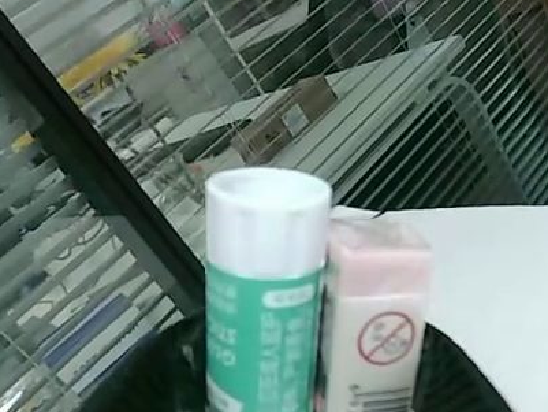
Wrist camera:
depth of the surface at (250, 310) Answer: About 106 millimeters.
Looking from the camera, how much further away is the surface at (381, 52) than the pink eraser seen at (372, 364)? Answer: About 735 millimeters.
what is distance between the green glue stick seen at (263, 338) and the pink eraser seen at (372, 364) Answer: About 22 millimeters.
I'm trying to tell which is farther from the camera, the surface at (403, 389) or the surface at (511, 370). Answer: The surface at (511, 370).
Using depth, how far is the surface at (381, 52) from the surface at (511, 370)? Answer: About 557 millimeters.
What distance is the green glue stick seen at (263, 338) from the camera at? Answer: About 106 millimeters.
400 millimeters: is the surface at (130, 297) farther than that from the camera? Yes or no? Answer: Yes.
Distance of the surface at (234, 337) from the lens? Answer: About 107 millimeters.
